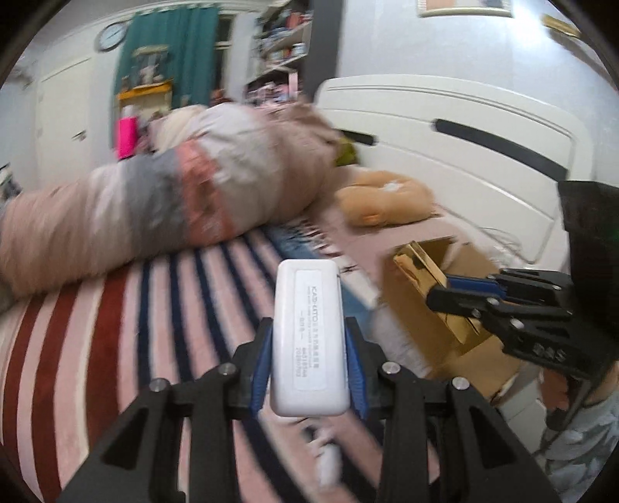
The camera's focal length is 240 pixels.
<question>Which is farther away in this picture, the white headboard at (484, 147) or the striped blanket at (116, 348)?</question>
<answer>the white headboard</answer>
<question>open gripper how much for the white rectangular box at (308, 333)? Answer in centimetres. Roughly is fine.</question>
<answer>3 cm</answer>
<question>Which has more distance from the camera: the tan plush toy at (387, 201) or the white rectangular box at (308, 333)?</question>
<answer>the tan plush toy</answer>
<question>Give me the range from the camera to the rolled pink-grey duvet at (174, 209). Answer in centimetres. Roughly is fine.</question>
<answer>47 cm</answer>
<question>In the actual world, the rolled pink-grey duvet at (174, 209) is how far from the white headboard at (484, 147)? Answer in centimetres. Roughly is fine.</question>
<answer>91 cm</answer>
<question>Report the point-to-point distance between the striped blanket at (116, 348) and the white rectangular box at (308, 333). Answer in centimetres. Roughly is fine.</question>
<answer>39 cm</answer>
